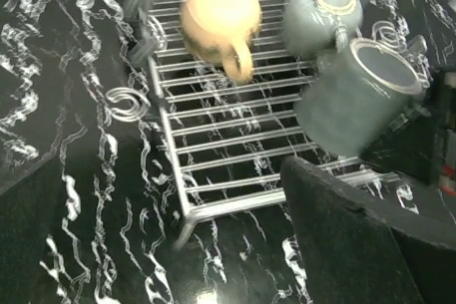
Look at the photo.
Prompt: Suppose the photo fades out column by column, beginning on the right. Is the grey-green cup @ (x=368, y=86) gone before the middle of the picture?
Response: Yes

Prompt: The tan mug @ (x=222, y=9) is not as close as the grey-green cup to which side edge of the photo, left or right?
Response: Right

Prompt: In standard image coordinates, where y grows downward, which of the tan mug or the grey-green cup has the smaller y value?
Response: The tan mug

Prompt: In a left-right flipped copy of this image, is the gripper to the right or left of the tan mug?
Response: Right

